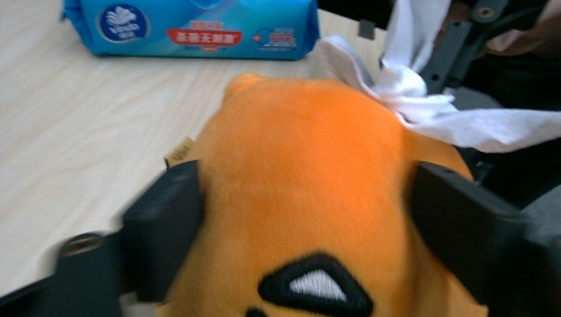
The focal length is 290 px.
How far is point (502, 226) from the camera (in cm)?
6.0
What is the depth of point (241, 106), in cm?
9.7
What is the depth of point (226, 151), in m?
0.09
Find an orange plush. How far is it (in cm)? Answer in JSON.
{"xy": [308, 248], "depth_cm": 7.3}
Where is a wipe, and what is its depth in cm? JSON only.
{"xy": [218, 29], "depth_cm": 23.9}
